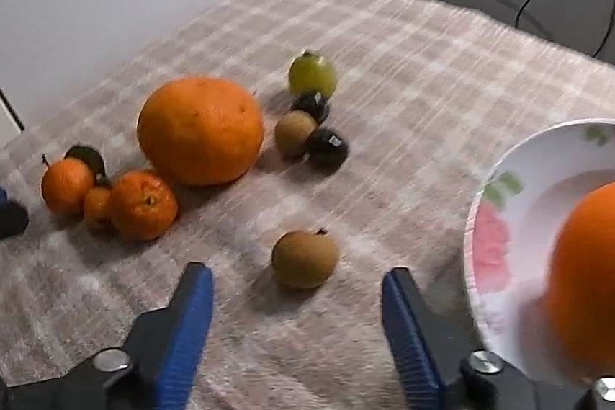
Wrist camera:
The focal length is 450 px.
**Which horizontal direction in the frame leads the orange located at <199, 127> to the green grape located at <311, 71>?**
Right

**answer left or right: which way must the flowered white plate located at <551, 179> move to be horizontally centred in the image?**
Left

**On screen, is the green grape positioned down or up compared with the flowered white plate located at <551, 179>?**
Up

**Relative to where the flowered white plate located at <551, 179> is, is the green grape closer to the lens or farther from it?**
Farther

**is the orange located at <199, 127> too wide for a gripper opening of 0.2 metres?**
No

